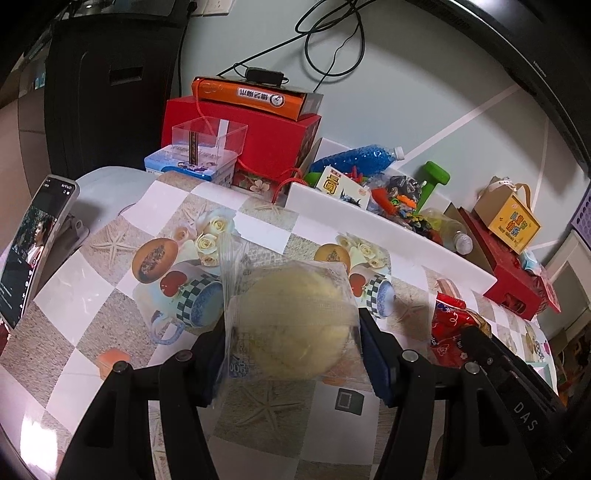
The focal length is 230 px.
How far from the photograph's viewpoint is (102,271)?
5.92 inches

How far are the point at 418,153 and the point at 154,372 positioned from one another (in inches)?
25.02

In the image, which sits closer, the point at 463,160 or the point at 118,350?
the point at 118,350

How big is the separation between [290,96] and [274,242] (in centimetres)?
27.7

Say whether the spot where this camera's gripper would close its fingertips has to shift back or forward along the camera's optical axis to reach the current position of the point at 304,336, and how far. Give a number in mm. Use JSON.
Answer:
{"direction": "back", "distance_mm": 41}

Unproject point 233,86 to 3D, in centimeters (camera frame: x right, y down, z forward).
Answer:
(-11.1, -30.6, 32.2)

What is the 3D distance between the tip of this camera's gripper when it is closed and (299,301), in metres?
0.037

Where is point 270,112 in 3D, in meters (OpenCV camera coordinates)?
(-0.042, -0.257, 0.351)

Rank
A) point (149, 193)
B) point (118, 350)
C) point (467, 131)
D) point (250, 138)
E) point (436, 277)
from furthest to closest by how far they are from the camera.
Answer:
point (467, 131)
point (250, 138)
point (436, 277)
point (149, 193)
point (118, 350)

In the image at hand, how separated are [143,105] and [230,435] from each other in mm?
525

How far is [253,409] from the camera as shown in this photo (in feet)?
0.421

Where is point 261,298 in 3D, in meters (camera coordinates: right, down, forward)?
(-0.014, 0.019, 0.094)

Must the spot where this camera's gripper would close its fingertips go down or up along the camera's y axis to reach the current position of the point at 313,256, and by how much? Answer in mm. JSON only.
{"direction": "up", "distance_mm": 33}

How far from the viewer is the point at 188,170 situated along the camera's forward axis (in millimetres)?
301

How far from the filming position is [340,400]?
0.149m

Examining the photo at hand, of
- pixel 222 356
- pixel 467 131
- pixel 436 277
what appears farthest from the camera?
pixel 467 131

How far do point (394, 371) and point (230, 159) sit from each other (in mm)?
385

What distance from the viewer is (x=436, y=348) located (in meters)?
0.156

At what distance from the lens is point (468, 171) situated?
456 millimetres

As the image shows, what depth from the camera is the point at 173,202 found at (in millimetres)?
222

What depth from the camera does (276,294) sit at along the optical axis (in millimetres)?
96

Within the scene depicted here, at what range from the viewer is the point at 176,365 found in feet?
0.215

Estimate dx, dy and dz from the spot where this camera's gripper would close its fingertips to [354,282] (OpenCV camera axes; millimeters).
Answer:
(62, -6, 96)

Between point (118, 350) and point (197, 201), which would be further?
point (197, 201)

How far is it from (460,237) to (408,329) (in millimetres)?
285

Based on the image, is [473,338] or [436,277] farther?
[436,277]

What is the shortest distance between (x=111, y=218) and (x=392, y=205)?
1.508 feet
